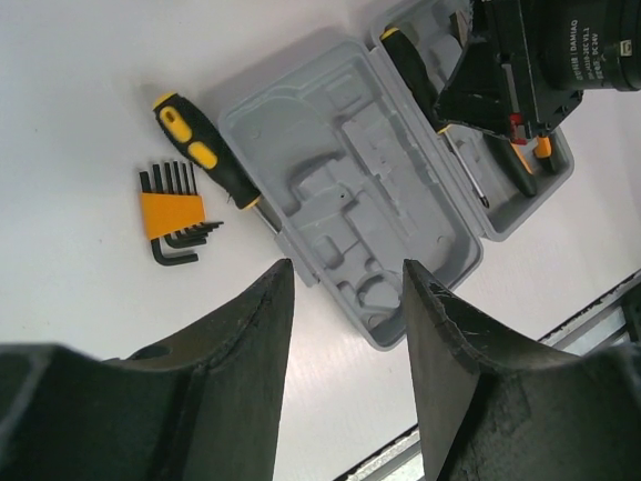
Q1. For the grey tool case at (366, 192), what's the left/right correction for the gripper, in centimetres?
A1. right 1.2 cm

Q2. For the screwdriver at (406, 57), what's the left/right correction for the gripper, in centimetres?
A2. right 4.3 cm

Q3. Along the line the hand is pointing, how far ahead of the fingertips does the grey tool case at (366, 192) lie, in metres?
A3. 0.136 m

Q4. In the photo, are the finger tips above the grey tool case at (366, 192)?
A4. no

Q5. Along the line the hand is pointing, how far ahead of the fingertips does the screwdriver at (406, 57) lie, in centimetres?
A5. 22.2 cm

